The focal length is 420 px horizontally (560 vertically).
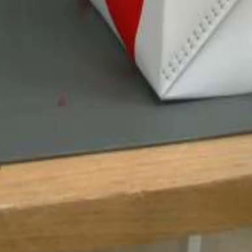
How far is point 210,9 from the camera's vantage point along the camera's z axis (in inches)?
9.24

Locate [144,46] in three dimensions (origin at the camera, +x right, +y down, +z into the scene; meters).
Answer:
(0.011, -0.037, 0.261)

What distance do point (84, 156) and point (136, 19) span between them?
9.7 centimetres

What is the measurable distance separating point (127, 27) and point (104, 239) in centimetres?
13.7

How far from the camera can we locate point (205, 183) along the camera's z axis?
18.5cm

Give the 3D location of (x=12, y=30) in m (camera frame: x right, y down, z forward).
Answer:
(-0.106, -0.067, 0.378)

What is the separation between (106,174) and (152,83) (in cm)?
7.9

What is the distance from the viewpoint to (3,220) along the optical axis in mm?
169

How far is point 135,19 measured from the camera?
0.27 metres

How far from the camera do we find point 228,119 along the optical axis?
0.23 m

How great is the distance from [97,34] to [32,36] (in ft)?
0.19

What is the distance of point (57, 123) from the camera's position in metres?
0.22

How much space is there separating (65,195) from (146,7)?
115 mm

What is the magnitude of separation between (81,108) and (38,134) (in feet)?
0.11

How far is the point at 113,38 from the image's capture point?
1.137 feet

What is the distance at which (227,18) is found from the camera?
0.783 feet

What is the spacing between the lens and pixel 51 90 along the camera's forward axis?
261mm

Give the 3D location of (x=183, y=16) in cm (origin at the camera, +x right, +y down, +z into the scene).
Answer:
(3.1, -4.6, 23.3)
